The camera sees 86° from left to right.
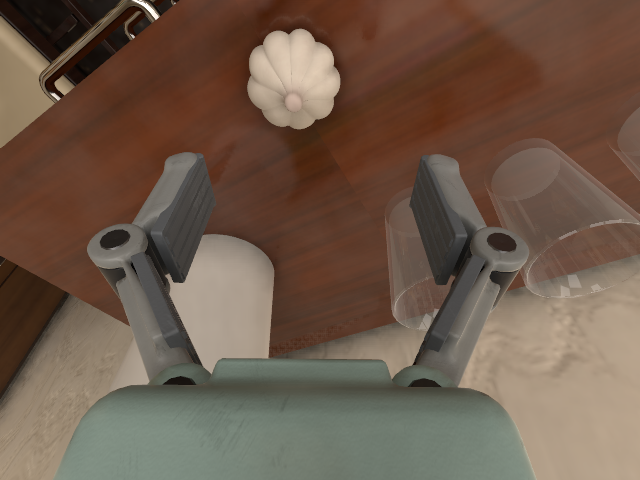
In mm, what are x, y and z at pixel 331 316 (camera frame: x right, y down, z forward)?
(14, 94, 422)

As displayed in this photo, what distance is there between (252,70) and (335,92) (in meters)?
0.049

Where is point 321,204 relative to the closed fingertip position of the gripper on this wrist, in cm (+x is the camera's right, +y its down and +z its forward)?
(0.4, -1.0, 16.2)

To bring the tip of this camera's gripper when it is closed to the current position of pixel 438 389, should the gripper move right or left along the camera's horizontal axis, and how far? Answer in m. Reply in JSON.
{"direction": "right", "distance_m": 0.023}

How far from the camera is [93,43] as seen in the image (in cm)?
30.5

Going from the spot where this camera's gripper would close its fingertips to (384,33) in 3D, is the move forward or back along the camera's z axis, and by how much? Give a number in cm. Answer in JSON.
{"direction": "forward", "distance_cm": 6.9}

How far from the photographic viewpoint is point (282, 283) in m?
0.375

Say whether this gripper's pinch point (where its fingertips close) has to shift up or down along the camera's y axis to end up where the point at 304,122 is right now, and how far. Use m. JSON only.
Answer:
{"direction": "up", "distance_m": 0.052}

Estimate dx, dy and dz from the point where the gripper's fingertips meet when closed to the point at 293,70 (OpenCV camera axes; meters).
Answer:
(-0.011, -0.071, 0.051)

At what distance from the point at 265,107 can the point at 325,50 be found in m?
0.046

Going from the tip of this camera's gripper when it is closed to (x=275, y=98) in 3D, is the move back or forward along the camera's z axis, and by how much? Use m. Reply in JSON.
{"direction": "forward", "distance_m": 0.060}

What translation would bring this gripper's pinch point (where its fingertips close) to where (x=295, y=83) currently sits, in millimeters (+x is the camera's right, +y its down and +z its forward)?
(-10, -64, 51)

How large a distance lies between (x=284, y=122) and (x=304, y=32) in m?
0.049

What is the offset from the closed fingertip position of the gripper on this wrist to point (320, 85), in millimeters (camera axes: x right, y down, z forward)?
(3, -67, 60)

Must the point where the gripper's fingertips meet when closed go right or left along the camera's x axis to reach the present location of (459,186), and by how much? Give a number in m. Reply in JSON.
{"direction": "right", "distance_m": 0.050}

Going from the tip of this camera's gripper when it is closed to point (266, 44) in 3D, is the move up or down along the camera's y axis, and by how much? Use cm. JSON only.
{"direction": "up", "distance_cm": 8.6}

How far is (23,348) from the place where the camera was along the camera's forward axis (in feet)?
3.110

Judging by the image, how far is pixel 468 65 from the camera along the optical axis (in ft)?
0.711

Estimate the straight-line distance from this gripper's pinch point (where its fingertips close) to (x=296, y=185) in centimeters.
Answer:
15.1

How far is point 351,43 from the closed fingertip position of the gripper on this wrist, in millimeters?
125
